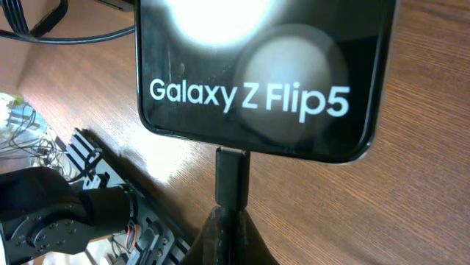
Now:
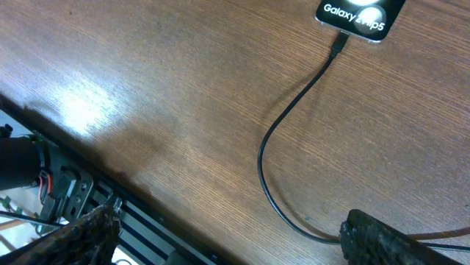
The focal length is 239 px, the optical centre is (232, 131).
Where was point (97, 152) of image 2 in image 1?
[176, 204]
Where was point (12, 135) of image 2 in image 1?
[108, 184]
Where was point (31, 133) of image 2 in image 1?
[123, 183]
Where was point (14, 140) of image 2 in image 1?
[110, 190]
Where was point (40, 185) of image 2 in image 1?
[127, 234]
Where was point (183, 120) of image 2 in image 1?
[264, 182]
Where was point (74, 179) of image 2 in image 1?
[157, 234]
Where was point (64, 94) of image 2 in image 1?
[152, 146]
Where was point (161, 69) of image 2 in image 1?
hidden
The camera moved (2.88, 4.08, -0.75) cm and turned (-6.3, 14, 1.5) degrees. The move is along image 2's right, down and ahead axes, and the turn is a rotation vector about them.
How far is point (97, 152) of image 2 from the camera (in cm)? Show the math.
Same point in image 1: (176, 204)
Lens distortion: small
Without the rotation = (176, 204) rotated by (6.3, -14, -1.5) degrees = (114, 184)
Disparity in y = 184 - 152 = 32 px
Pixels from centre = 184 - 131 = 53 px
Depth = (focal length * move down - pixels from centre * move ahead) / disparity = (239 * 4.08 - 53 * (-0.75)) / 32 = (975.12 - (-39.75)) / 32 = 1014.87 / 32 = 31.7 cm
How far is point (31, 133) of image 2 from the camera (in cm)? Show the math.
Same point in image 1: (123, 183)
Lens distortion: small
Without the rotation = (123, 183) rotated by (6.3, -14, -1.5) degrees = (46, 166)
Disparity in y = 166 - 133 = 33 px
Pixels from centre = 166 - 131 = 35 px
Depth = (focal length * move down - pixels from centre * move ahead) / disparity = (239 * 4.08 - 35 * (-0.75)) / 33 = (975.12 - (-26.25)) / 33 = 1001.37 / 33 = 30.3 cm
